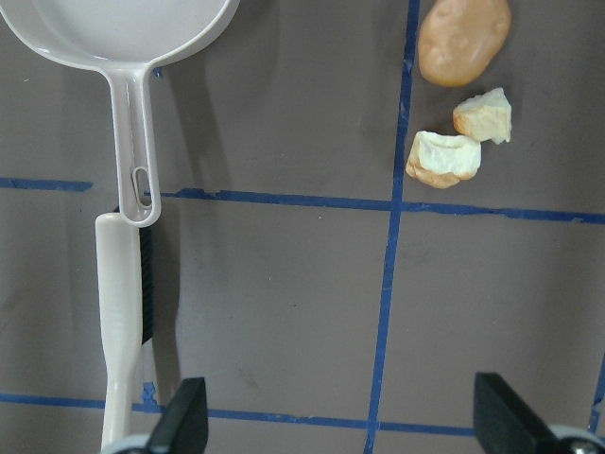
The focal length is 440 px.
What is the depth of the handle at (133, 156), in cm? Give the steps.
True size ≈ 12.3 cm
Edge pixels: (126, 70), (139, 226)
Size in pixels = sqrt((139 - 126)^2 + (226 - 70)^2) = 157 px
Depth = focal length * true size / size in pixels = 440 * 12.3 / 157 = 34.5 cm
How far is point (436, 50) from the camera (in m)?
0.36
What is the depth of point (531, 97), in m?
0.41
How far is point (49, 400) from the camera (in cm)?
47.8
